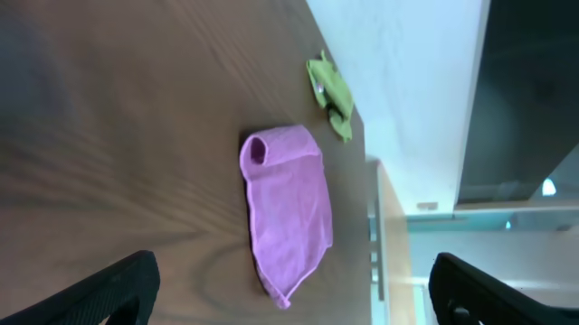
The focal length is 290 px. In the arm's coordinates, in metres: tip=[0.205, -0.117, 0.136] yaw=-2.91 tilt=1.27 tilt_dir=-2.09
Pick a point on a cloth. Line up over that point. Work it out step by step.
Cloth: at (280, 157)
Going straight down, the gripper lands at: (26, 260)
Gap right in the picture ≈ 0.225 m
Gap up in the picture ≈ 0.126 m
Picture right, in the arm's axes = (cos(yaw), sin(yaw)) = (cos(-2.91), sin(-2.91)) = (-0.973, -0.230)
Picture up, in the arm's axes = (-sin(yaw), cos(yaw)) = (0.230, -0.973)
Move = gap right · picture right + gap up · picture up = 0.225 · (-0.973, -0.230) + 0.126 · (0.230, -0.973) = (-0.190, -0.174) m
Target = tip + move = (0.205, -0.117) + (-0.190, -0.174) = (0.015, -0.291) m
Distance to move = √((-0.190)² + (-0.174)²) = 0.258 m
Already lined up (within 0.02 m)? 0.258 ≥ 0.02, so no
